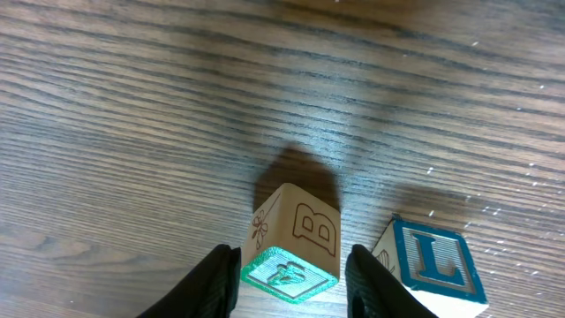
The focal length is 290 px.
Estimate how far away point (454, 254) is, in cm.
11.0
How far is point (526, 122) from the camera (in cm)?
8.5
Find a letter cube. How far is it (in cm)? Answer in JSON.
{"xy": [291, 248], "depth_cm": 9.5}
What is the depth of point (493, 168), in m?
0.10
